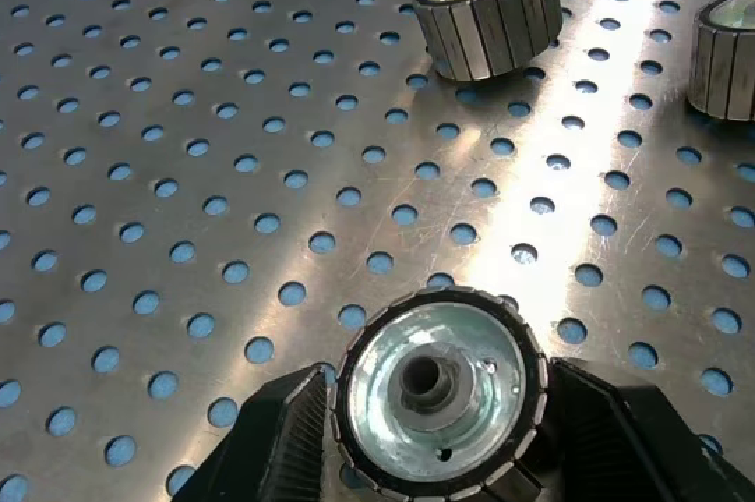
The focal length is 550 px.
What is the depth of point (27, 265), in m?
0.14
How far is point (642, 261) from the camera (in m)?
0.13
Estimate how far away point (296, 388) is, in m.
0.10
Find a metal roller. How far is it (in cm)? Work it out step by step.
Pixel: (487, 20)
Edges: (420, 24), (561, 24)
Apparent size = 561 − 420 = 141 px
Actual size ≈ 3.7 cm
Depth = focal length × actual size / apparent size = 550 × 3.7 / 141 = 14.4 cm
